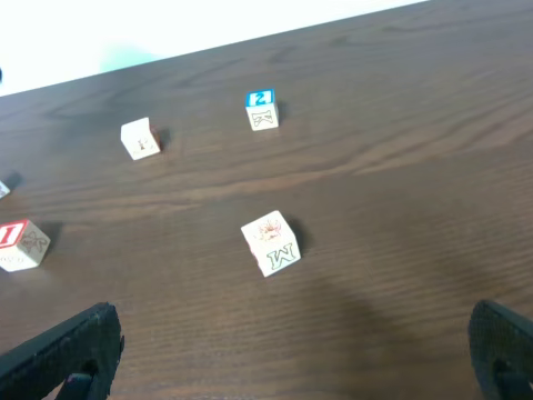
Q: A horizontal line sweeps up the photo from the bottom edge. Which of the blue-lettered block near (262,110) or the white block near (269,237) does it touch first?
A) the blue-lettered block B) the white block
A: B
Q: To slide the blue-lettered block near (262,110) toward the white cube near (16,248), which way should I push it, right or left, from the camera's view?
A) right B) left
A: B
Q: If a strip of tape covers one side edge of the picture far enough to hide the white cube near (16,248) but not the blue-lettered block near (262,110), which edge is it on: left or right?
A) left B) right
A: A
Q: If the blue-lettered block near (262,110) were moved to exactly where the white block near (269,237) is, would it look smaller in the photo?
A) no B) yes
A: A
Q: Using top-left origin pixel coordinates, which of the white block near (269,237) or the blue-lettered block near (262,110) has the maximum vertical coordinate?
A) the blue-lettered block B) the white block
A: B
